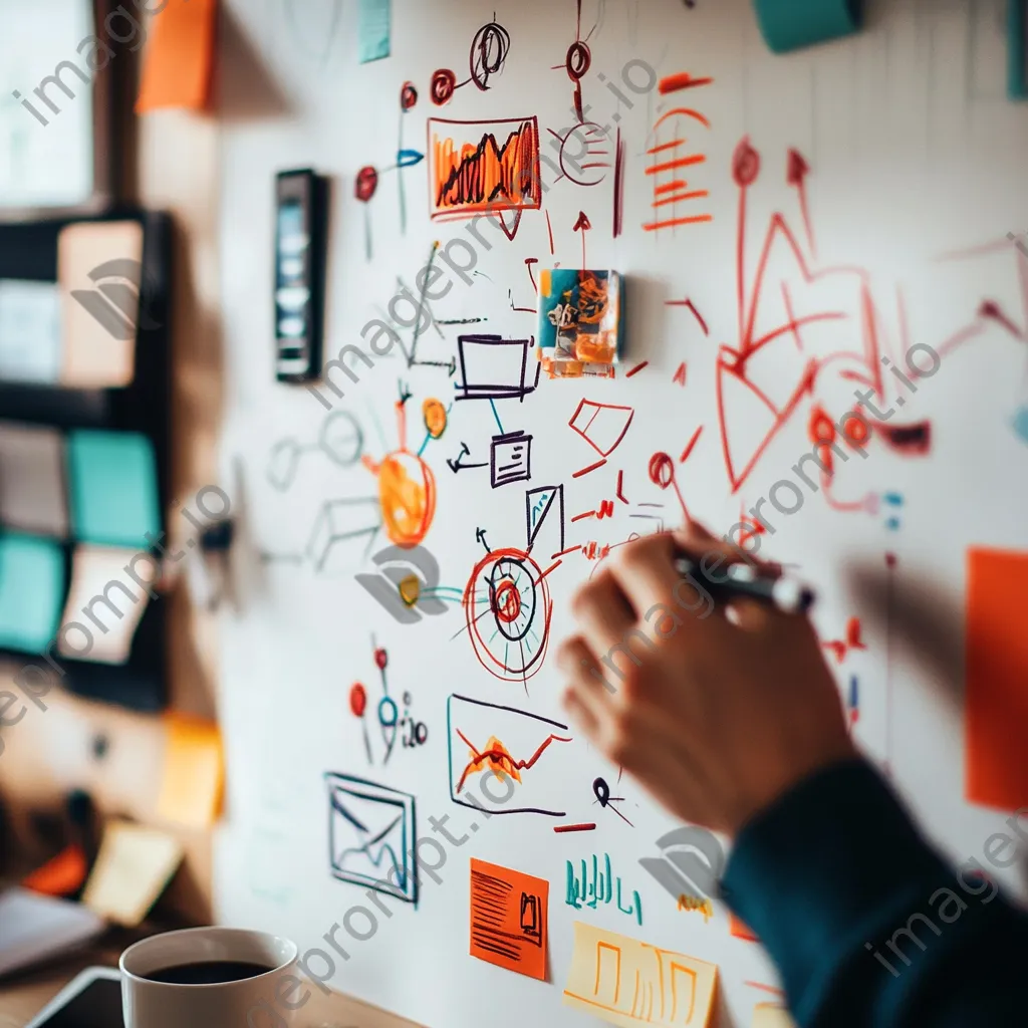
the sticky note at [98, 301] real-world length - 11.1cm
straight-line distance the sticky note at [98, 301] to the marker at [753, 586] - 54.1cm
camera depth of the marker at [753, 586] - 75.1cm
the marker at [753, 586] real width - 1.4cm
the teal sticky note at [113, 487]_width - 8.0cm
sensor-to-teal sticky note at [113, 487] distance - 110.5cm
